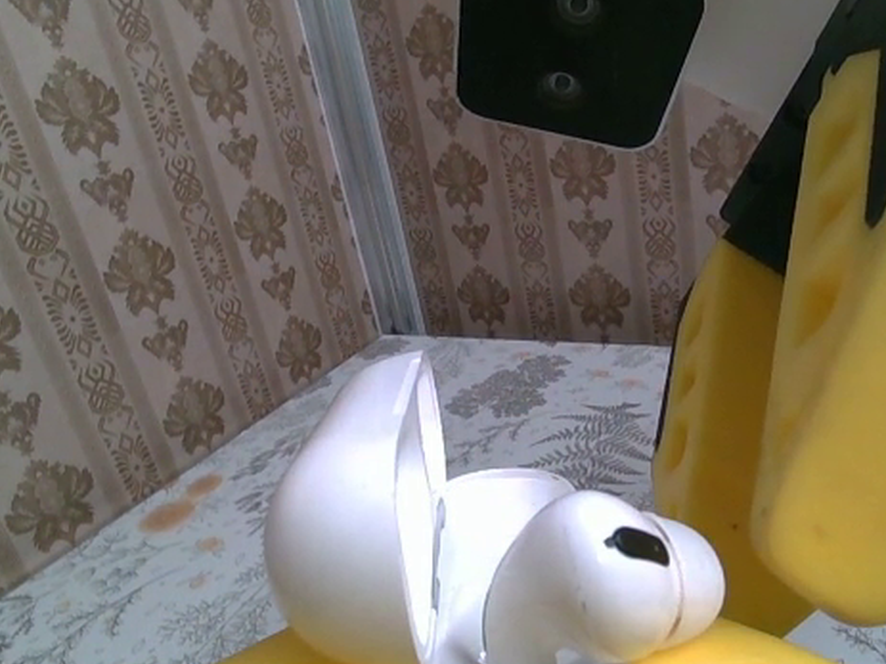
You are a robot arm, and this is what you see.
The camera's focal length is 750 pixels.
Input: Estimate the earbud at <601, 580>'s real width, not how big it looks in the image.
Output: 1.5 centimetres
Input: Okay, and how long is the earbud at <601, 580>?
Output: 2.3 centimetres
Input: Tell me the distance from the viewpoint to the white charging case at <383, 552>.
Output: 6.4 centimetres
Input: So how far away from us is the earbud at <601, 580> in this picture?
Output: 6.5 centimetres
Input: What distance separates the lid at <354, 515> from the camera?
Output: 6.5 centimetres
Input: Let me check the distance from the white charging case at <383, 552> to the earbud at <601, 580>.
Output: 1.9 centimetres
